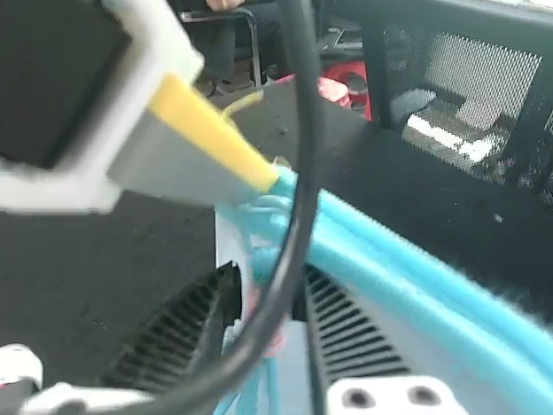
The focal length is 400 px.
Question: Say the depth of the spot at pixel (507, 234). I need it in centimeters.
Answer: Approx. 41.4 cm

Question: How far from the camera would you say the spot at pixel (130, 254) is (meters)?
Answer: Approx. 0.389 m

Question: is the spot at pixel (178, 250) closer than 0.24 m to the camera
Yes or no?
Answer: No

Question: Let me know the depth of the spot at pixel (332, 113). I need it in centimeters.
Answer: Approx. 60.3 cm

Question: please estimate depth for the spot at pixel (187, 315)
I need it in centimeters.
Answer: Approx. 10.0 cm

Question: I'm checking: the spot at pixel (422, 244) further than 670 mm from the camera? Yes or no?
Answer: No

